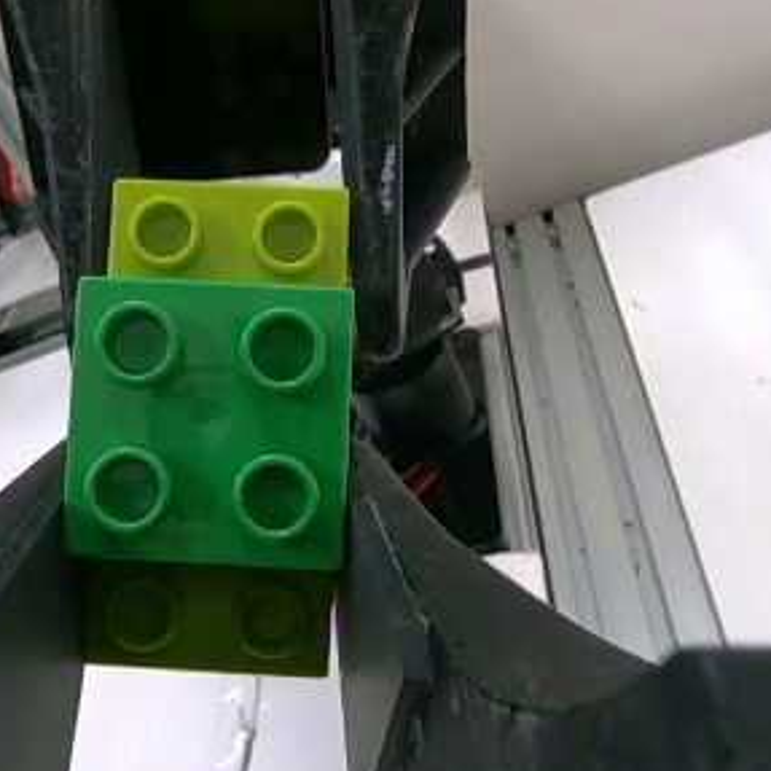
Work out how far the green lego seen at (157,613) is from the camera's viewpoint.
The depth is 12.8 cm.
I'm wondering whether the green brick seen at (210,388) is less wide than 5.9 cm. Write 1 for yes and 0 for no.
1
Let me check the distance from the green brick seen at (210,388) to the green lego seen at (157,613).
Close to 2.9 cm.
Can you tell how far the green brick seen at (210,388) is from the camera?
Its depth is about 12.2 cm.
